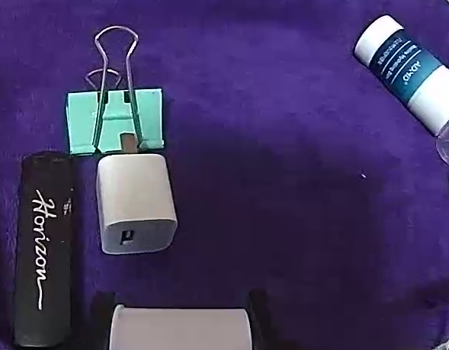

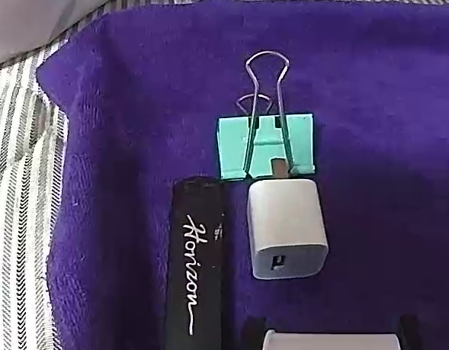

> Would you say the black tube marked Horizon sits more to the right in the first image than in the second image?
no
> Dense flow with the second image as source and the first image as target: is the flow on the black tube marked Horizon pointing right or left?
left
